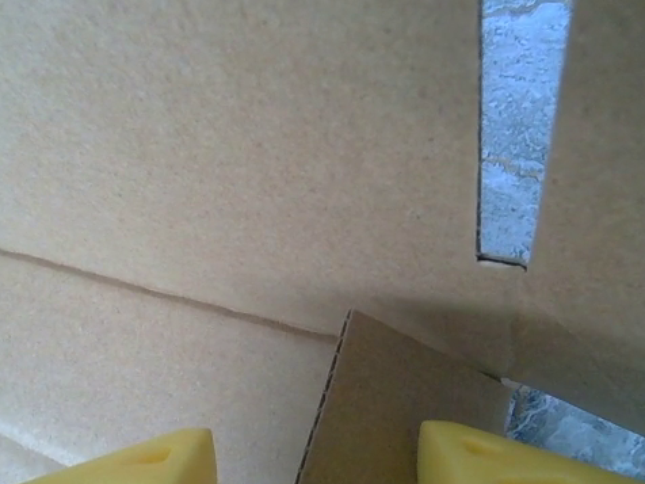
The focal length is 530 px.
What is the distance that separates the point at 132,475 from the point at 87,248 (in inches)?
3.46

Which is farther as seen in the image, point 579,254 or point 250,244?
point 250,244

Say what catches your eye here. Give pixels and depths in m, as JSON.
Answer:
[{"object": "paper box", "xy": [147, 128], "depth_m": 0.086}]

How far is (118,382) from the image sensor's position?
13.9 cm

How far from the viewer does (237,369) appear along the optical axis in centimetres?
13.2

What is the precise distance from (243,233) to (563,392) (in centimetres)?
7.2

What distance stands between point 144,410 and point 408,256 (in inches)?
3.35

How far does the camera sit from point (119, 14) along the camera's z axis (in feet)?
0.22

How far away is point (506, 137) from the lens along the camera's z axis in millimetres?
146

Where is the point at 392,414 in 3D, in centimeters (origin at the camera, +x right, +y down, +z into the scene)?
(1.3, 3.3, 10.2)

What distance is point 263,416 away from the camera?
12.5cm

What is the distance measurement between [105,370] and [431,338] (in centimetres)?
8.9

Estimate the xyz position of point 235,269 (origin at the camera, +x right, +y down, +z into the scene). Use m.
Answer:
(-0.020, 0.006, 0.120)

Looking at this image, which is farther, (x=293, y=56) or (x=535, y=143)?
(x=535, y=143)

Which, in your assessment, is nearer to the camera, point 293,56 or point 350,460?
point 293,56

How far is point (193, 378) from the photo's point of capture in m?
0.13

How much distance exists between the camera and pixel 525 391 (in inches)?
4.80

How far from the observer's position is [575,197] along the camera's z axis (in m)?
0.06
